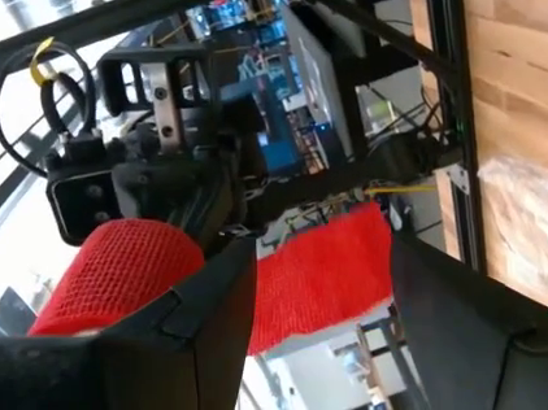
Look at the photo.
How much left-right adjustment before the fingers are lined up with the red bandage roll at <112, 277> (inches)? Left: 2.6 in.
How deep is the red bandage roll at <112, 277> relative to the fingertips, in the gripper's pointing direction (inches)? Roughly 0.7 in.
